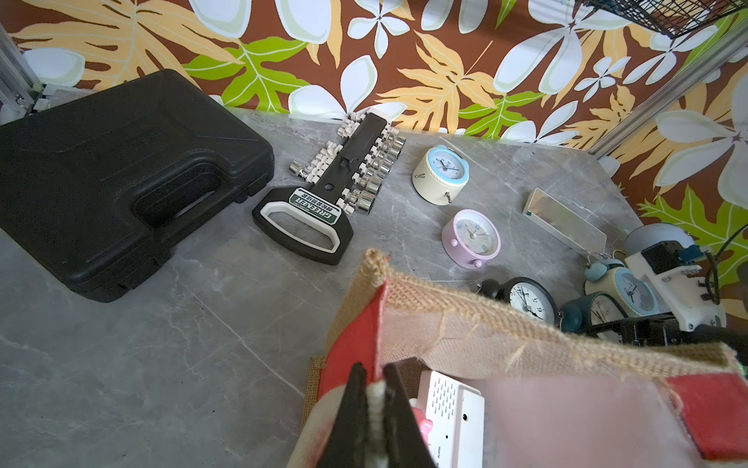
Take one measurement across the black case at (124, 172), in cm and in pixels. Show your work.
Real size ≈ 18.7 cm
Edge pixels: (69, 102), (179, 242)
Size in the image = √((179 - 69)² + (242 - 102)²) = 178 px
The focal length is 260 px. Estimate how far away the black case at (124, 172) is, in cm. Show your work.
Depth = focal length · real size / size in the image = 260 · 18.7 / 178 = 27.3 cm
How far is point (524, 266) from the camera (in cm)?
44.9
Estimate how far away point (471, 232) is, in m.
0.42
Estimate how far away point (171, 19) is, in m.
0.35
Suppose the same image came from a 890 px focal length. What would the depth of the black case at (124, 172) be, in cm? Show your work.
Depth = focal length · real size / size in the image = 890 · 18.7 / 178 = 93.5 cm
